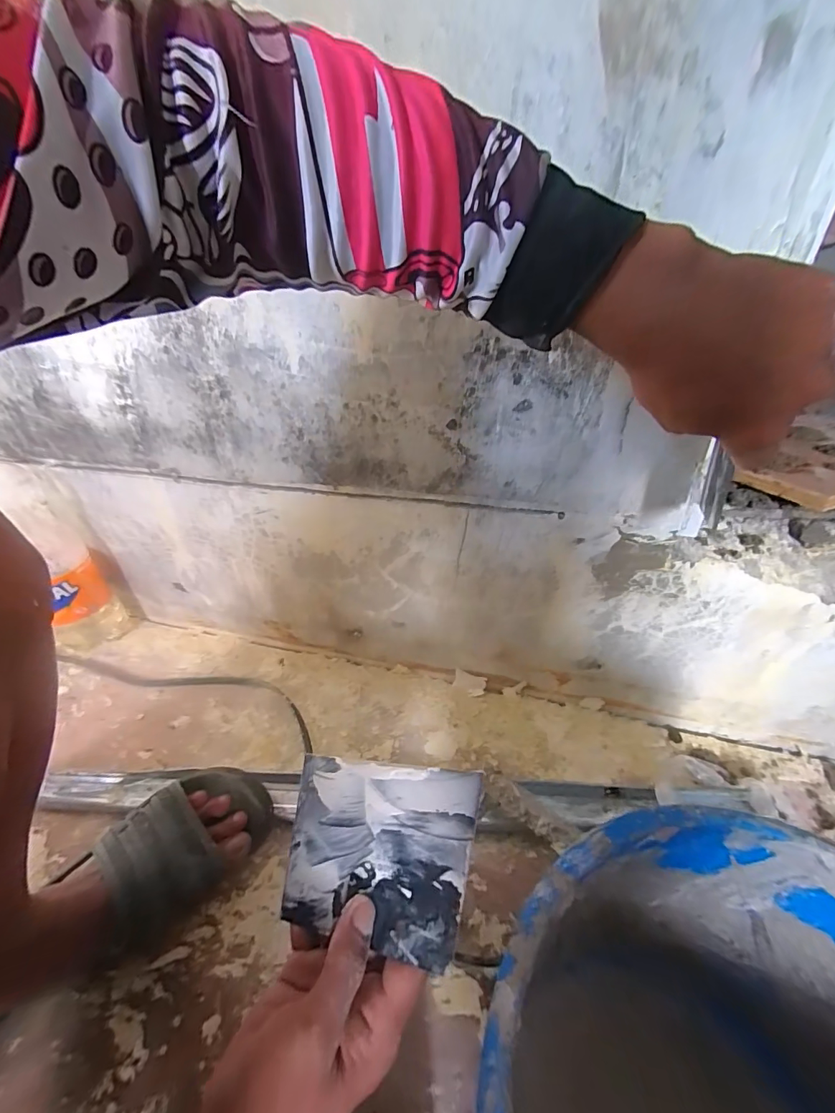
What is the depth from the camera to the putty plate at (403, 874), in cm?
26.5
